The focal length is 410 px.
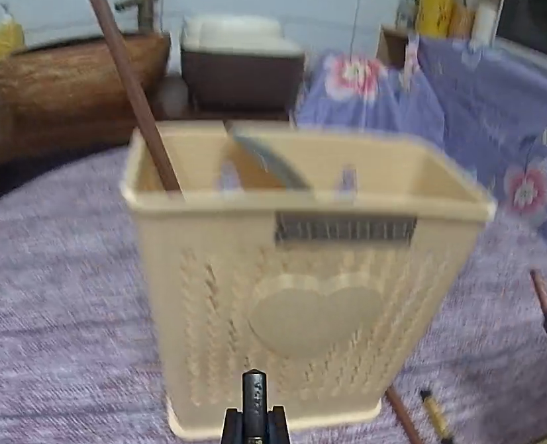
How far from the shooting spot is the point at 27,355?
0.774 feet

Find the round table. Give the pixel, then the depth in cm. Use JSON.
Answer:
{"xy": [3, 336], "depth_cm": 24.6}

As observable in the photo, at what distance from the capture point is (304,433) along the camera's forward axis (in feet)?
0.702

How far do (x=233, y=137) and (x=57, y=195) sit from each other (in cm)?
33.8

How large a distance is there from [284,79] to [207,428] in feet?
2.177

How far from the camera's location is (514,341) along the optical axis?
0.300m

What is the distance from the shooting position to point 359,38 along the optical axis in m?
1.239

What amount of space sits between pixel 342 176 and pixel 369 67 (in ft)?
2.277

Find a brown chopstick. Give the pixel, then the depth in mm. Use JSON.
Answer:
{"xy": [414, 442], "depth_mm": 212}

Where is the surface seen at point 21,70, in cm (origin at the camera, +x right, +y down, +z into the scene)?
(-44.2, -30.5, 60.3)

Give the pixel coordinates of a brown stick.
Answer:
[129, 71]

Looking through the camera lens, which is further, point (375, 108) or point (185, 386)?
point (375, 108)

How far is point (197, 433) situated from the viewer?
0.204m

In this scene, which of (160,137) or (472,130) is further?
(472,130)

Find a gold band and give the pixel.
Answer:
(436, 415)

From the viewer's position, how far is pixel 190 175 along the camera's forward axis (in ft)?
0.621

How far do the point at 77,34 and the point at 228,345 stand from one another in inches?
42.95

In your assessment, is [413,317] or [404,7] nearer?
[413,317]

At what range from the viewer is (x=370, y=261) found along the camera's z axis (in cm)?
15.0

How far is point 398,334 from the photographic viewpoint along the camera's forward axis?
0.184m

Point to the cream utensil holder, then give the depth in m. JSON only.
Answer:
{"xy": [301, 283], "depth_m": 0.150}

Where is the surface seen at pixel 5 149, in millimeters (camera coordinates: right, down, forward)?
(-469, -158, 609)
